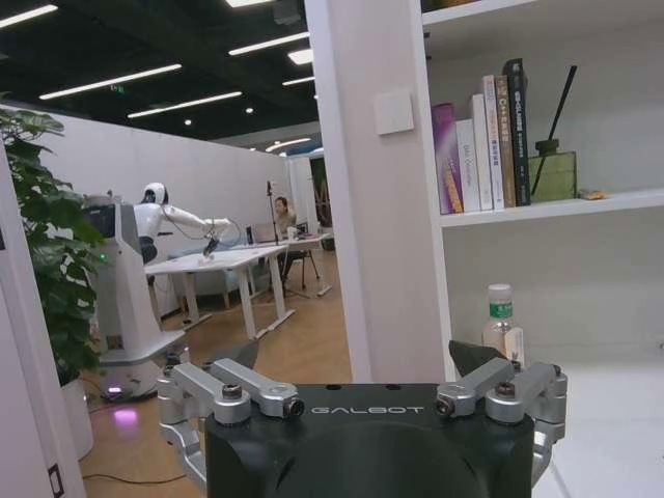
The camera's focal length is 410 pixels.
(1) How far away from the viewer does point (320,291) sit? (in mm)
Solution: 5267 mm.
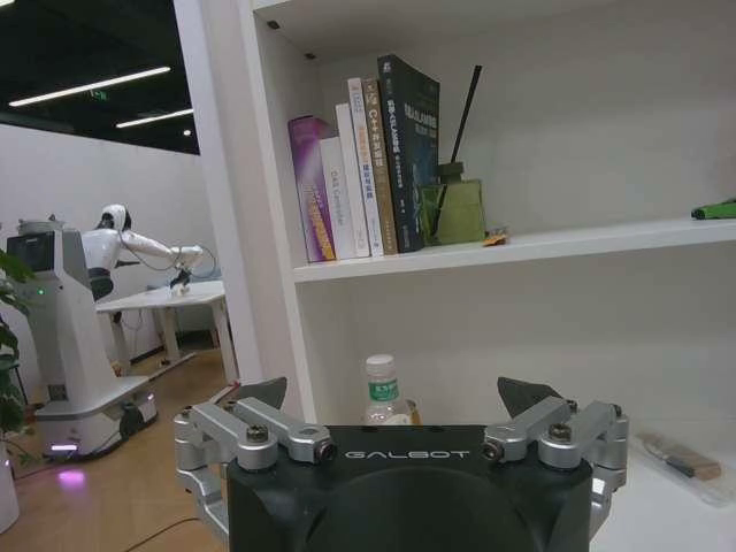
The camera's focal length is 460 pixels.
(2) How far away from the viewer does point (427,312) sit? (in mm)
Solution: 826 mm.
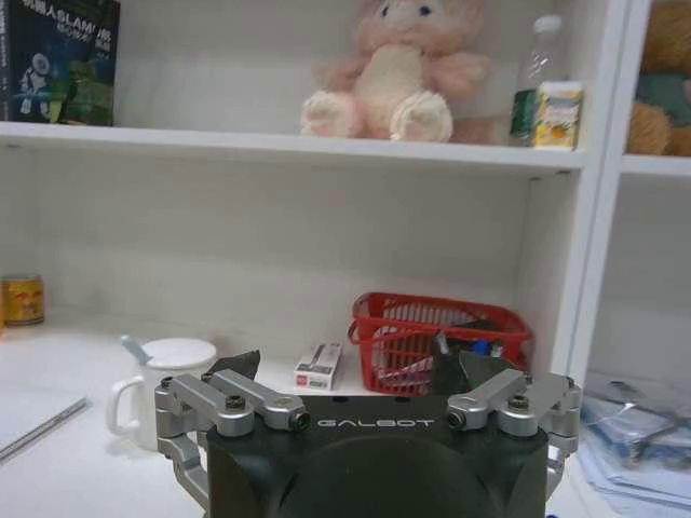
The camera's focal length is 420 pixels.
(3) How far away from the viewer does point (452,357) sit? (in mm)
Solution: 481 mm.
